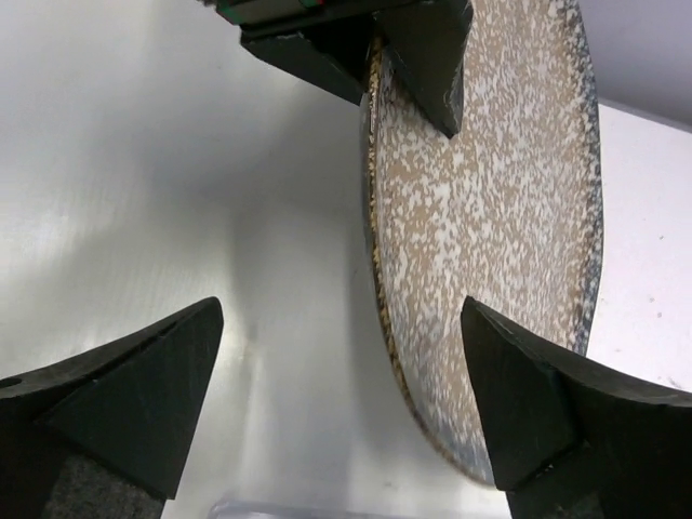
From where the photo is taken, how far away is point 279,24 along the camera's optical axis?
0.11m

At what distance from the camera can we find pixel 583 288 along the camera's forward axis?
27.4 centimetres

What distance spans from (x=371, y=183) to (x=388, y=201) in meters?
0.02

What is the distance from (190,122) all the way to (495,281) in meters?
0.18

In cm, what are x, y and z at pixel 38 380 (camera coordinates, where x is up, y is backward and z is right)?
(-2.3, -7.8, -5.9)

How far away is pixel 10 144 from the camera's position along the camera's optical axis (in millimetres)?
201

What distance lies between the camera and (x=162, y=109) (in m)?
0.23

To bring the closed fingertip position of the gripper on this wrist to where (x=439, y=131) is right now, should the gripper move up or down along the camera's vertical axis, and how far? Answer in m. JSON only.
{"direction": "up", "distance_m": 0.066}

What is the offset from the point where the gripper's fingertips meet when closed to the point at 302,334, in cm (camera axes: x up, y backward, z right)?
(-2.2, -7.8, -2.3)

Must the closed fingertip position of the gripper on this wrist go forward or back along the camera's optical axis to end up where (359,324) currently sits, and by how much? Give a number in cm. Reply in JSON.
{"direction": "forward", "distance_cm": 8.8}

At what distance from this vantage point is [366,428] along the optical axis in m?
0.23

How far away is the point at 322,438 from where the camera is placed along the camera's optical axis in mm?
220

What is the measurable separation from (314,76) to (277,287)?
126mm

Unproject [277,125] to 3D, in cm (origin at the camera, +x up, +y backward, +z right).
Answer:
(7.8, -25.1, -4.6)

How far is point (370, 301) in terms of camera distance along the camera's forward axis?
0.801 feet

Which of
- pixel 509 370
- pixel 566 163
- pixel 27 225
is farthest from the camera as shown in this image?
pixel 566 163

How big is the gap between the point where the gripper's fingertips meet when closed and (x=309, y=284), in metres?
0.09

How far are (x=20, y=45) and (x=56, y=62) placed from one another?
0.67 inches

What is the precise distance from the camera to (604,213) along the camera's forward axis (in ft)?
1.08

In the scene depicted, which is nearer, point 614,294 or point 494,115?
point 494,115

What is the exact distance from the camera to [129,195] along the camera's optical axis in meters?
0.21

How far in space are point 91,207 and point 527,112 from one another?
0.754ft

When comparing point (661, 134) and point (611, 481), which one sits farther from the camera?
point (661, 134)

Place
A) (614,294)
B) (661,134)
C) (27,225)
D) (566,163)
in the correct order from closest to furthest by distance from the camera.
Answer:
(27,225), (566,163), (614,294), (661,134)

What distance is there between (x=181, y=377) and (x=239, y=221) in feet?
0.41

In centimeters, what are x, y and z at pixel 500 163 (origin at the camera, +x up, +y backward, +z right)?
(4.5, -20.4, 7.0)

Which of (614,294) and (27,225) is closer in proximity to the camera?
(27,225)
